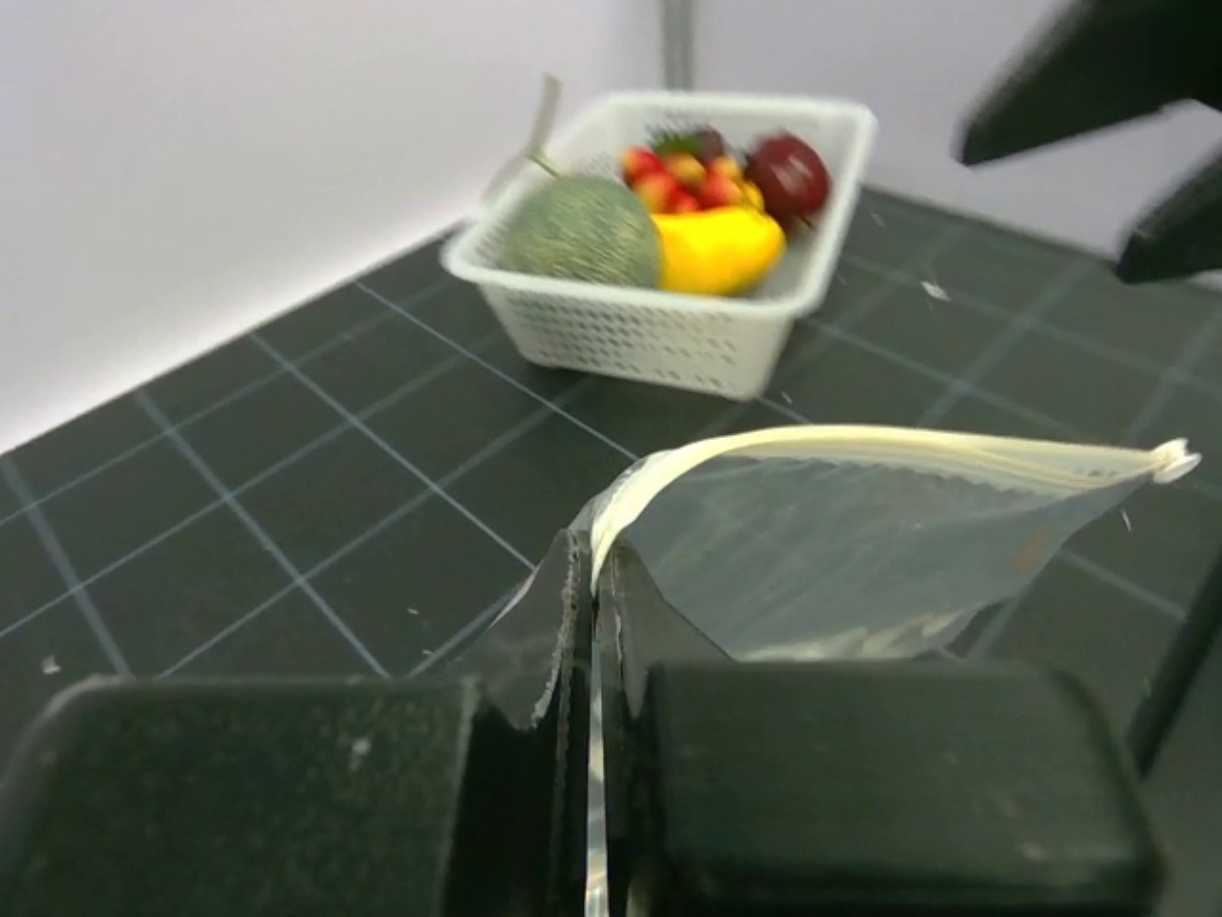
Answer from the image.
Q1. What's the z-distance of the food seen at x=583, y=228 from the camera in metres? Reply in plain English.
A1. From the viewpoint of this photo, the food seen at x=583, y=228 is 0.496 metres away.

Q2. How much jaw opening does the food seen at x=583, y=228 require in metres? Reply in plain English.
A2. The estimated width of the food seen at x=583, y=228 is 0.104 metres.

